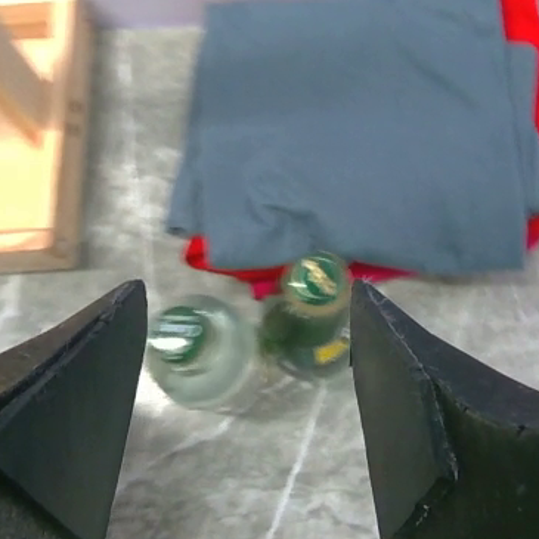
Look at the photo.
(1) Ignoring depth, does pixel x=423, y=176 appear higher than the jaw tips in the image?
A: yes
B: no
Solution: A
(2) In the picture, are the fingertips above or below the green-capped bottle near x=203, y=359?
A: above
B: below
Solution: A
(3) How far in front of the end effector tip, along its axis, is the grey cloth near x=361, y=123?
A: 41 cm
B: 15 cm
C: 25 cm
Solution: C
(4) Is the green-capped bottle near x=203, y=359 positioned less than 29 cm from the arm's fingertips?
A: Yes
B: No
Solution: A
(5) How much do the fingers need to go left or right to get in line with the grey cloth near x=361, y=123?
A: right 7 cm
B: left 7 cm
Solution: A
